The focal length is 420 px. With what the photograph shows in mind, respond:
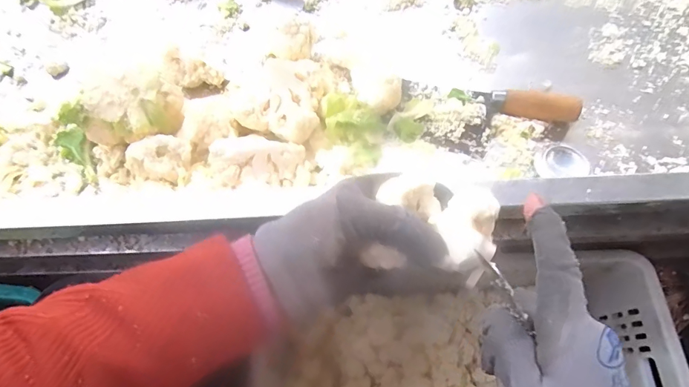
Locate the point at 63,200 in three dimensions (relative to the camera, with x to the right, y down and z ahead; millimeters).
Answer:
(-291, 7, 433)

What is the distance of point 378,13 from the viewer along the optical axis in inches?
23.37

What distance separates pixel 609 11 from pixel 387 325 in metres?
0.554

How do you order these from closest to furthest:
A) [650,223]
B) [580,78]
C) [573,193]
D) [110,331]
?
1. [110,331]
2. [573,193]
3. [650,223]
4. [580,78]

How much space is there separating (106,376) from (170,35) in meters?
0.475

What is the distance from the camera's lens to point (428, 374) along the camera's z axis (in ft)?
2.005

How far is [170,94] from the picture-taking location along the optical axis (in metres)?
0.457

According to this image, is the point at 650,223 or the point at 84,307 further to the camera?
the point at 650,223

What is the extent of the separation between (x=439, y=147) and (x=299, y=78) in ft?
0.590

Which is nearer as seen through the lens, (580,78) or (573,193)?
(573,193)

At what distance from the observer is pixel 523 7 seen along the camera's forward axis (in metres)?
0.589

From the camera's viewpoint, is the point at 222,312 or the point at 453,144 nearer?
the point at 222,312

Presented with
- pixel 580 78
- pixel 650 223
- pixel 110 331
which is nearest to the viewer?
pixel 110 331

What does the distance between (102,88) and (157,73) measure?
56 mm

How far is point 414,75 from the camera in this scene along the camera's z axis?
20.95 inches

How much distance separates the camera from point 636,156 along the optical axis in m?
0.482

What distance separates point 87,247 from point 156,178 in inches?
3.90

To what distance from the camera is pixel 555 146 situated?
0.476 meters

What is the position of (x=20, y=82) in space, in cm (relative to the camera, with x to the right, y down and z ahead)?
(-42.0, -14.4, 54.1)

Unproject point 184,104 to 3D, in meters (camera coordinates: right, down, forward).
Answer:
(-0.178, -0.099, 0.464)

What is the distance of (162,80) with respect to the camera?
0.456 m

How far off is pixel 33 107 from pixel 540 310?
0.596 metres

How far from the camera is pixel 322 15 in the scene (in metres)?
0.591
